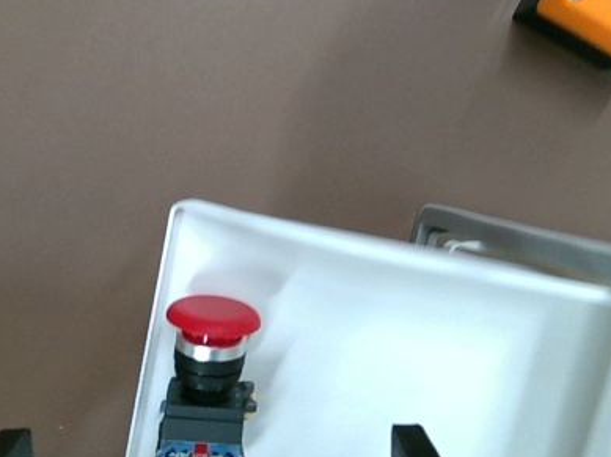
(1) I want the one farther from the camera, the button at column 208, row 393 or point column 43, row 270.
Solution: point column 43, row 270
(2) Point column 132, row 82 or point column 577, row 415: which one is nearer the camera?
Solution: point column 577, row 415
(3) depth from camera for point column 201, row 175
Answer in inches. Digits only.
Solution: 15.9
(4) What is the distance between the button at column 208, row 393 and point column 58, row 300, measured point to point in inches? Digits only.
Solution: 8.0
